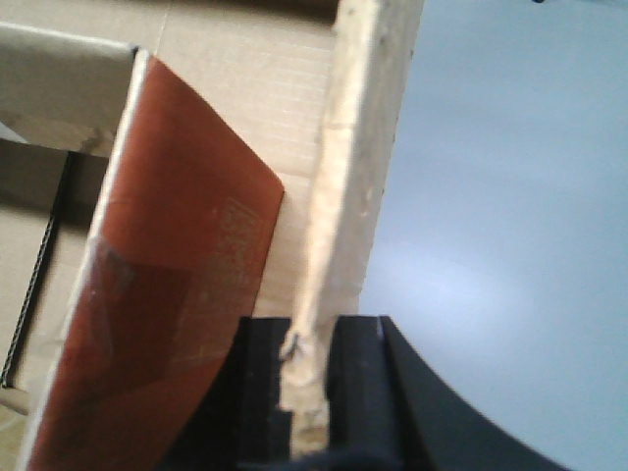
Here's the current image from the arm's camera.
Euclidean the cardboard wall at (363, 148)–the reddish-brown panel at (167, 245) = 7 centimeters
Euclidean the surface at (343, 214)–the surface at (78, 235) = 24 centimeters
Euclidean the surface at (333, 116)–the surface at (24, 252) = 25 centimeters
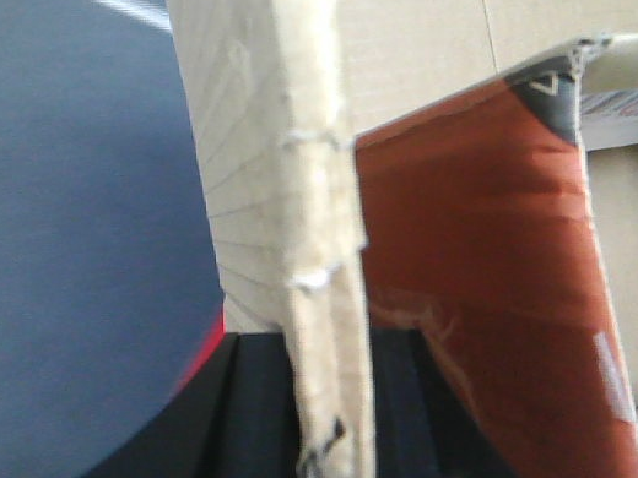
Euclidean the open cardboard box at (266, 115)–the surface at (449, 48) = 23 centimeters
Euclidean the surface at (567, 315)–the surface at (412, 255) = 6 centimeters
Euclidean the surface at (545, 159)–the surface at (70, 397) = 46 centimeters
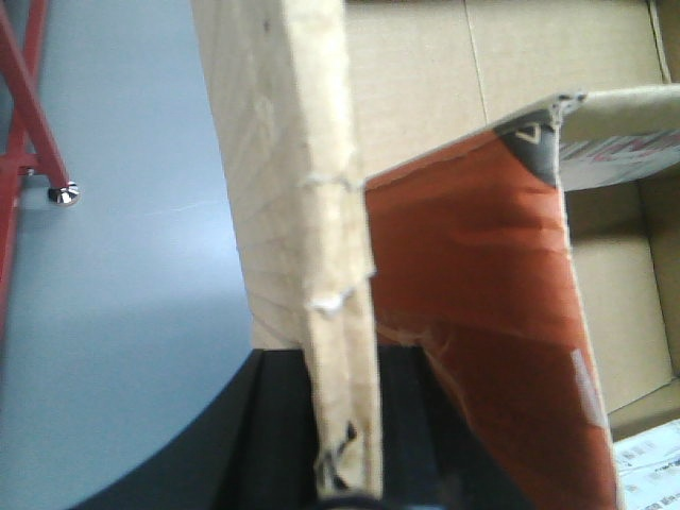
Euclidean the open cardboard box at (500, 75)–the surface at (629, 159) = 10 centimeters
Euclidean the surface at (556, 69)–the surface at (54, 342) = 108 centimeters
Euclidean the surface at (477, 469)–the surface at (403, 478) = 1 centimeter
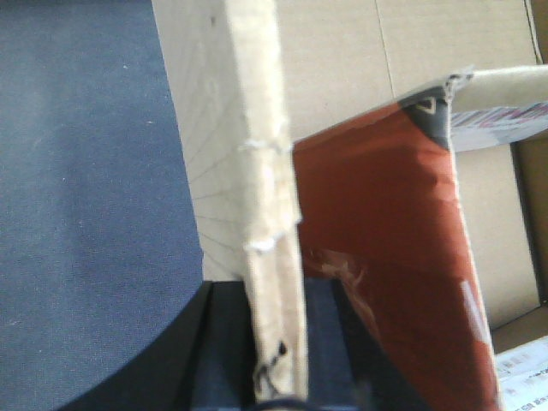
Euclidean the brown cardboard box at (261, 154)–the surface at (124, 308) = 45 centimeters
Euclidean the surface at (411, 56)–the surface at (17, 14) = 61 centimeters
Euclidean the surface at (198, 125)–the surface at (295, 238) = 6 centimeters
